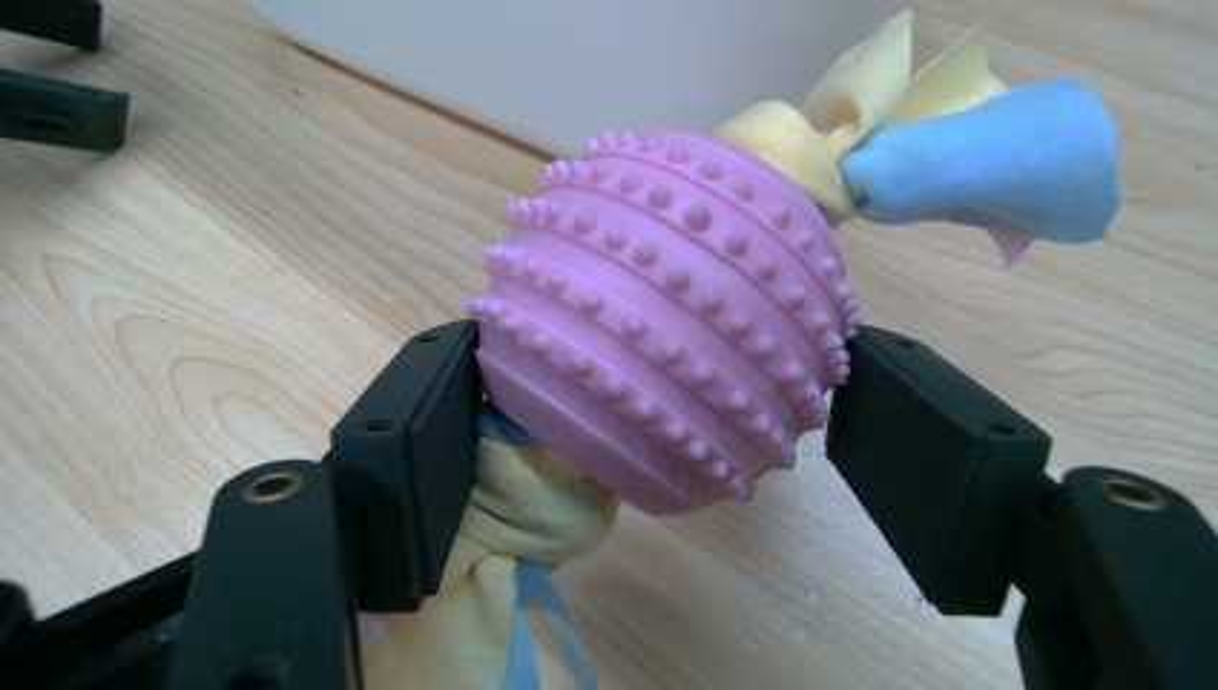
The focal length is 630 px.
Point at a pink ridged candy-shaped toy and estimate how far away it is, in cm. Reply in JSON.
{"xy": [665, 311], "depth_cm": 7.7}
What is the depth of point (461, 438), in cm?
8.4
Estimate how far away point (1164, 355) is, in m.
0.181
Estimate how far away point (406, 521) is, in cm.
6.9
